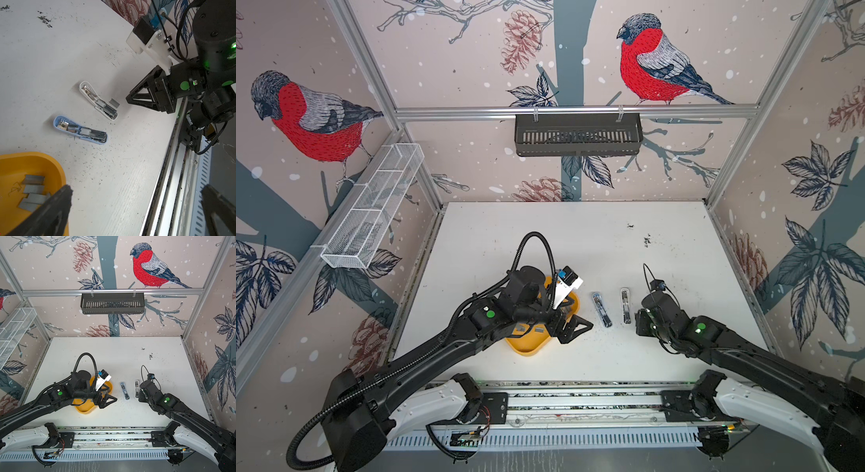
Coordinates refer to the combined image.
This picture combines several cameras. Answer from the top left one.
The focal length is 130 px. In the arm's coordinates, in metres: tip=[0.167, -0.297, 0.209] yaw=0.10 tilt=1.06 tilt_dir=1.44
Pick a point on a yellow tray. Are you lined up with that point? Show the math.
Yellow tray: pixel (9, 161)
Where the gripper would land, going straight down: (95, 199)
Gap right in the picture ≈ -0.131 m
Gap up in the picture ≈ 0.041 m
Picture right, in the arm's axes = (cos(yaw), sin(yaw)) = (cos(0.10), sin(0.10)) = (0.995, 0.100)
Picture up, in the arm's axes = (-sin(yaw), cos(yaw)) = (-0.100, 0.995)
Move = gap right × picture right + gap up × picture up = -0.131 × (0.995, 0.100) + 0.041 × (-0.100, 0.995) = (-0.134, 0.028) m
Target = tip + move = (0.167, -0.297) + (-0.134, 0.028) = (0.033, -0.269) m
Distance to move = √((-0.134)² + 0.028²) = 0.137 m
Lined up (within 0.02 m)? 0.137 ≥ 0.02, so no
